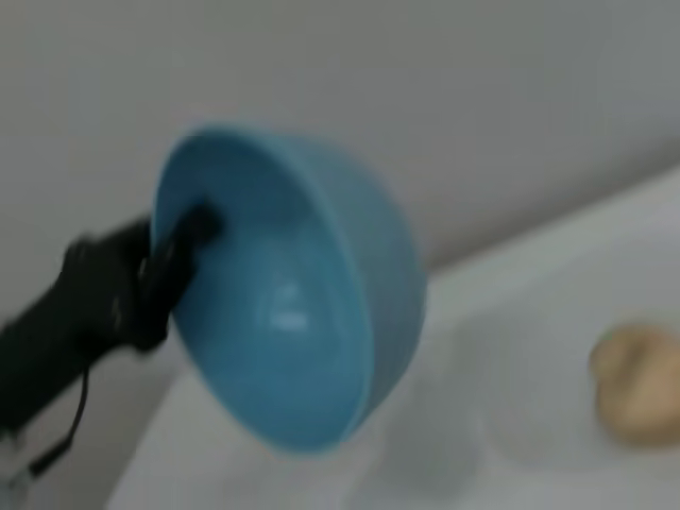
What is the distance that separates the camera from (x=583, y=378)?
0.374 metres

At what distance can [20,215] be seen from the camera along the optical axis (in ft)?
2.258

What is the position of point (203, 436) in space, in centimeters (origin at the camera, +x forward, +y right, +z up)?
(72.0, -16.0, -20.0)

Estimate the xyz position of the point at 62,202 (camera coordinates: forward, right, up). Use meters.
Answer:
(0.661, -0.290, 0.055)

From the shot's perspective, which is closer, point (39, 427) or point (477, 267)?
point (477, 267)

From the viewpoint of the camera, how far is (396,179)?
0.515 meters

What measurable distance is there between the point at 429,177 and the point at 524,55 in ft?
0.409

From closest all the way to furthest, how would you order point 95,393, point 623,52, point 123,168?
point 623,52 < point 123,168 < point 95,393

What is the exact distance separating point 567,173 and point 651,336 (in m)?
0.196

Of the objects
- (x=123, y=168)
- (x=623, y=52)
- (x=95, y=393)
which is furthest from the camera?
(x=95, y=393)

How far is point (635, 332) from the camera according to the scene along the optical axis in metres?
0.302

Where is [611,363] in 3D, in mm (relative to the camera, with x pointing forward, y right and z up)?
(301, 122, -50)

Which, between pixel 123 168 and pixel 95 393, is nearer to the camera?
pixel 123 168

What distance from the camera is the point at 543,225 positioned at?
1.650 ft

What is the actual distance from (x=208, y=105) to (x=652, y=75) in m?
0.322

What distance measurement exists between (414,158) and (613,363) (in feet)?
0.792

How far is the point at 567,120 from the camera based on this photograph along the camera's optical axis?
0.434 meters

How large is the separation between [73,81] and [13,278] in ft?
1.170

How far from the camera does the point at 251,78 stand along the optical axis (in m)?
0.479

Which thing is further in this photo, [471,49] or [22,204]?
[22,204]

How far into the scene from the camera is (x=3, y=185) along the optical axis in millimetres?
655

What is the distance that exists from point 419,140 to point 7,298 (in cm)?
59.8

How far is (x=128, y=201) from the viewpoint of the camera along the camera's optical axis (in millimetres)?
639
